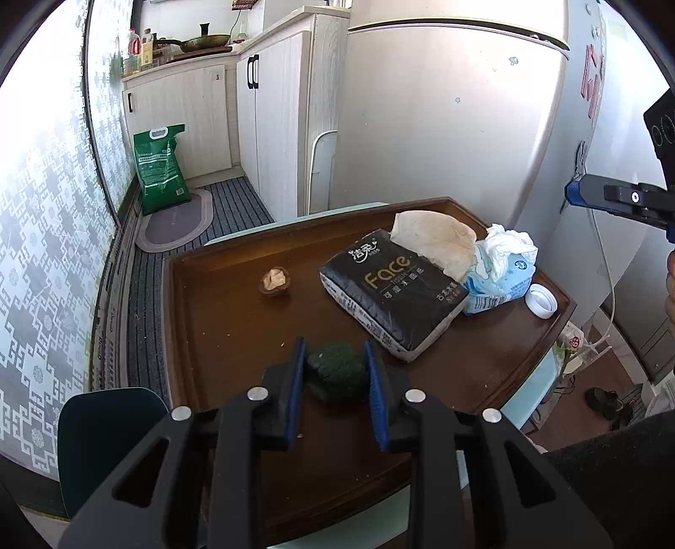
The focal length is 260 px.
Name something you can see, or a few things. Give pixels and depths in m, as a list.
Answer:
- round white plastic cap (541, 300): 0.158 m
- soft light-blue wipes packet (502, 279): 0.155 m
- glossy brown wooden tray (203, 338): 0.131 m
- black plastic-wrapped tissue pack (392, 292): 0.129 m

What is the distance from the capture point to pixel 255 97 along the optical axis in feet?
2.373

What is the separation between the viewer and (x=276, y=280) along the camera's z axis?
0.156 meters

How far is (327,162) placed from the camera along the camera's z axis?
557 millimetres

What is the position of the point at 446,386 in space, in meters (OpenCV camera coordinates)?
(0.059, 0.056, 0.119)

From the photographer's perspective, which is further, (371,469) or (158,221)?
(158,221)

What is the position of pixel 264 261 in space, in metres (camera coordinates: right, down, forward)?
(-0.050, -0.013, 0.180)

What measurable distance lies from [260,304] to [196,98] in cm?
131.1

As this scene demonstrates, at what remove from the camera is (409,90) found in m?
0.283

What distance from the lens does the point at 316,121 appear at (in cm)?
48.7

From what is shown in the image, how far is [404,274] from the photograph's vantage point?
0.136 meters

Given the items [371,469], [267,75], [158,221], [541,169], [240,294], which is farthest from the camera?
[158,221]

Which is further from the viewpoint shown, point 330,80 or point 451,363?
point 330,80

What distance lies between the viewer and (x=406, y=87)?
285 mm

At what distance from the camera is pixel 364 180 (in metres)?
0.468

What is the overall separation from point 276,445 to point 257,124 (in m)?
0.956

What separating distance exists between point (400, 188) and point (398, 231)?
26.2 cm

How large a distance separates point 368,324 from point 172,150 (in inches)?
51.82
